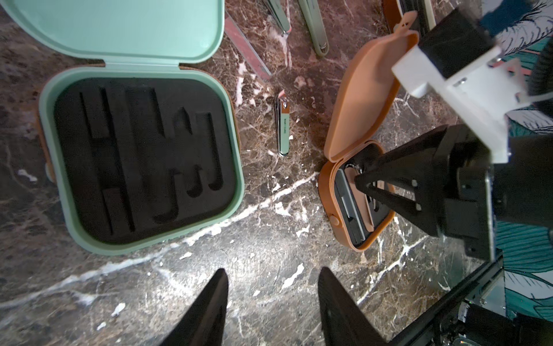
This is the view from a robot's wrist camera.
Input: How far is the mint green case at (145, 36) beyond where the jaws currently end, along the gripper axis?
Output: 81 millimeters in the pointing direction.
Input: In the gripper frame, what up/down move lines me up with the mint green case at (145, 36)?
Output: The gripper should go 102 millimeters up.
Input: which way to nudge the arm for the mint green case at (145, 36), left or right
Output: My answer: left.
